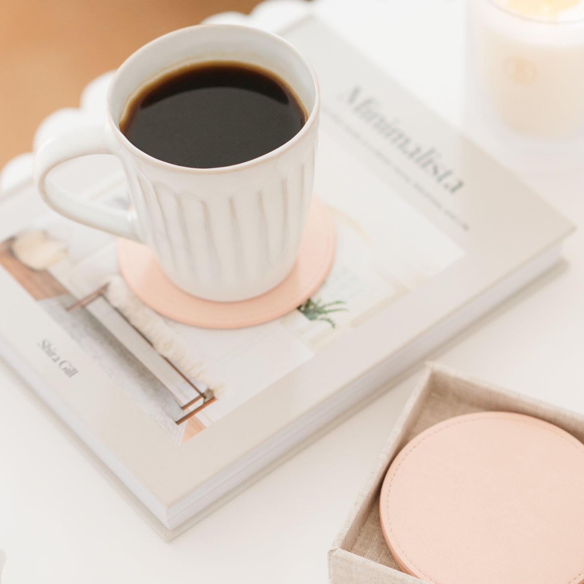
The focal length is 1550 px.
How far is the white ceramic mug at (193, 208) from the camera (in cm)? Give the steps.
Opposite edges: (33, 163), (314, 163)
Real size ≈ 11.6 cm
Size in pixels = 314 - 33 = 281 px
Distance = focal length * real size / size in pixels = 1550 * 11.6 / 281 = 64.0 cm
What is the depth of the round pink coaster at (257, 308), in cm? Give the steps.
Opposite edges: (122, 275), (335, 232)
Real size ≈ 9.8 cm
Size in pixels = sqrt((335 - 122)^2 + (275 - 232)^2) = 217 px
Distance = focal length * real size / size in pixels = 1550 * 9.8 / 217 = 70.0 cm
